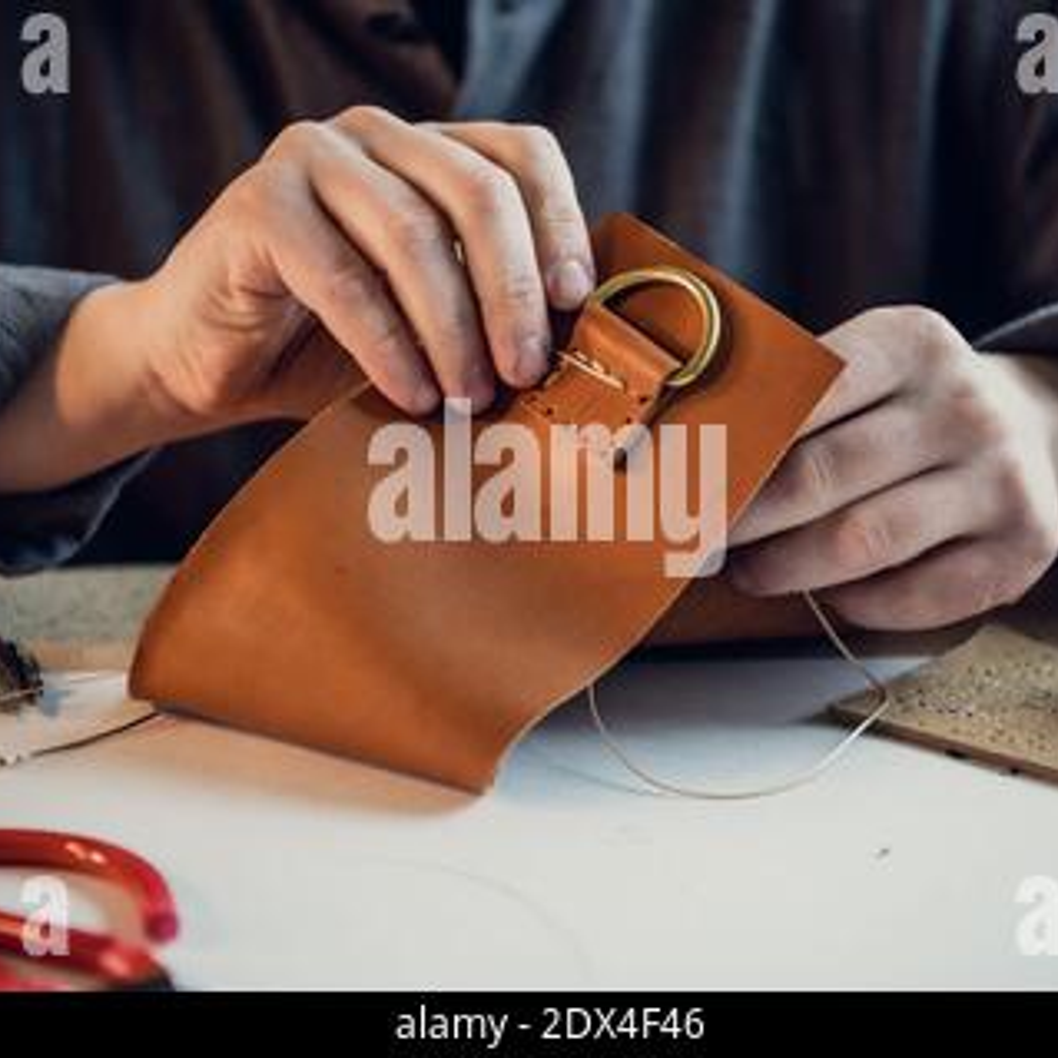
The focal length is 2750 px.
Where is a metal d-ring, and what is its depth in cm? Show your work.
Position in the image: (694, 293)
Endpoints: (631, 270), (714, 353)
Apparent size = √((714 − 631)² + (353 − 270)²) = 117 px
True size ≈ 3.1 cm
Depth = focal length × true size ÷ apparent size = 2750 × 3.1 ÷ 117 = 72.9 cm
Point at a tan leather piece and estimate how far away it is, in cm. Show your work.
Position in the image: (469, 601)
Endpoints: (177, 708), (807, 336)
Apparent size = √((807 − 177)² + (708 − 336)²) = 732 px
True size ≈ 20.0 cm
Depth = focal length × true size ÷ apparent size = 2750 × 20.0 ÷ 732 = 75.1 cm
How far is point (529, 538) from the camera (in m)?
0.752
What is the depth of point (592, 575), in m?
0.746
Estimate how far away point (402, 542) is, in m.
0.758
